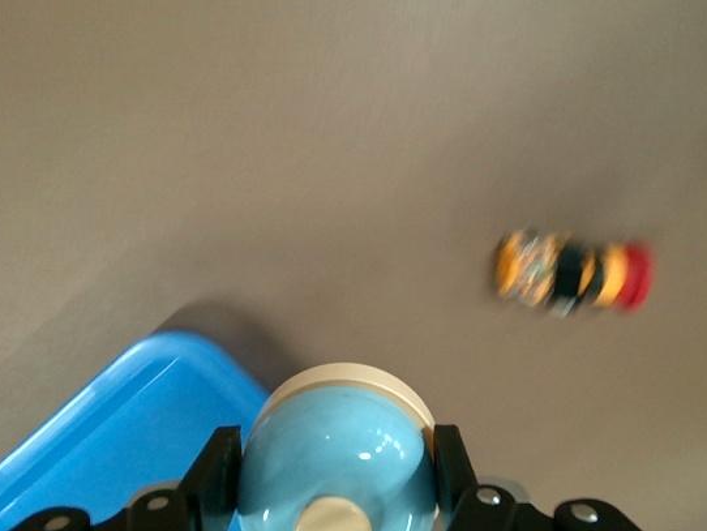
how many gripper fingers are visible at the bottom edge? There are two gripper fingers.
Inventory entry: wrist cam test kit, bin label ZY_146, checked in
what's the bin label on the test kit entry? The bin label is ZY_146.
Using depth, how far is the point near (x=574, y=273) from the light blue bell near (x=334, y=471)? I need it in inches. approx 7.6 in
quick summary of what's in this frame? A glossy light blue dome with a cream rim sits between black gripper fingers, with a blue plastic tray at lower left and a blurry orange, black and red object on a beige surface.
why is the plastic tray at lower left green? It's blue, not green.
